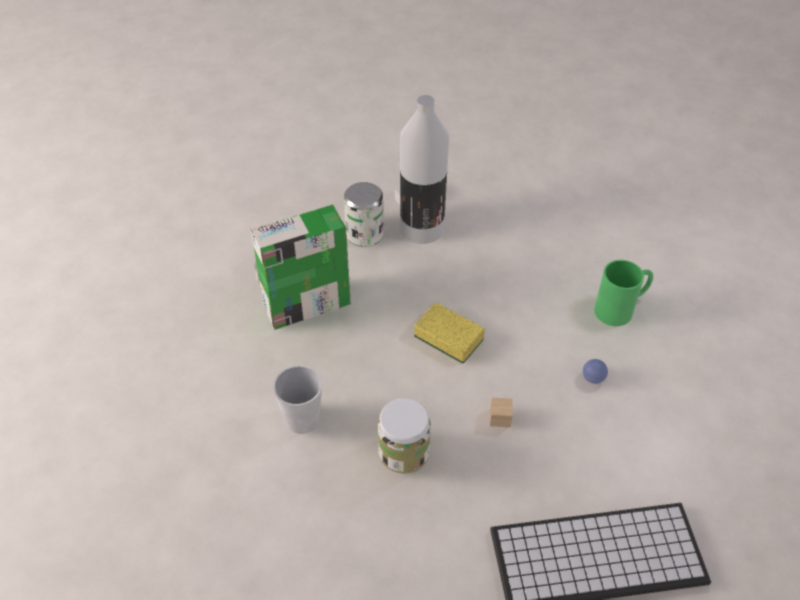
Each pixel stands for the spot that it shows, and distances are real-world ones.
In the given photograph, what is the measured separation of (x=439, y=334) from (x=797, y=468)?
62.0cm

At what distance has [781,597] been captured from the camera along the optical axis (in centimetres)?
133.2

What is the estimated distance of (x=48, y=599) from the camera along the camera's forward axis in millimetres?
1328

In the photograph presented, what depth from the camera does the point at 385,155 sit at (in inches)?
77.29

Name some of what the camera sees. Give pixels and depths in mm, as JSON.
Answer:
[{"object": "can", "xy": [364, 214], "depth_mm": 1715}, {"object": "sponge", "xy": [449, 332], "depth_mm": 1608}]

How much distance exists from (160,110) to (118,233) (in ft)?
1.272

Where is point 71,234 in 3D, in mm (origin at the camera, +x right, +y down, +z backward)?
(-647, -129, -1807)

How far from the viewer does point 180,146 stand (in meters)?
1.981

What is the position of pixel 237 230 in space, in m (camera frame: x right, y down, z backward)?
(-0.322, -0.138, -1.816)

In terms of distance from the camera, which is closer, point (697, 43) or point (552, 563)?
point (552, 563)

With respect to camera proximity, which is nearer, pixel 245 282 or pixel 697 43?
pixel 245 282

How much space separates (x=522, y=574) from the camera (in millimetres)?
1338

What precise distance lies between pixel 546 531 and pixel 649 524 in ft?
0.517

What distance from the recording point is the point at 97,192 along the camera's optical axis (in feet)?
6.187

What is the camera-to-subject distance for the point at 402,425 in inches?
55.18

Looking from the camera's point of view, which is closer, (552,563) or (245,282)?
(552,563)

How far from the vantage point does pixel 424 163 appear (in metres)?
1.636

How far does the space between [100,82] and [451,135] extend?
32.63 inches
